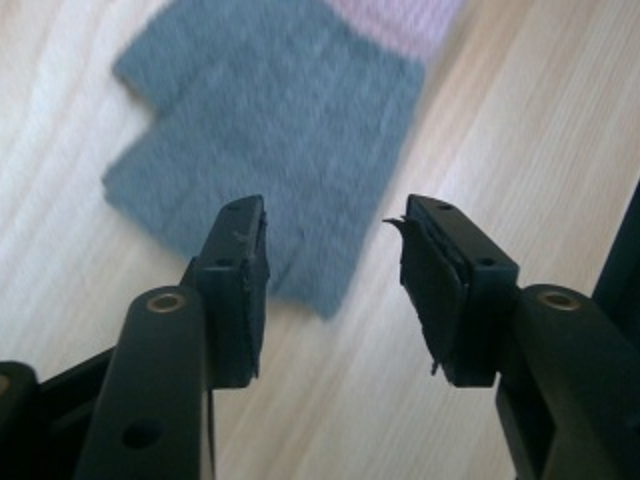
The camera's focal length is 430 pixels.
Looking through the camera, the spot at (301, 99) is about seventeen centimetres away.
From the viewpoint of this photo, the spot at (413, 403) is seventeen centimetres away.
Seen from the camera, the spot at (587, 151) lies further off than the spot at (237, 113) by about three centimetres.
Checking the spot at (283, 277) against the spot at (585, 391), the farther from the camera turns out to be the spot at (283, 277).
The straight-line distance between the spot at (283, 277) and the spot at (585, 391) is twelve centimetres.
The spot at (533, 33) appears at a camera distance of twenty centimetres.
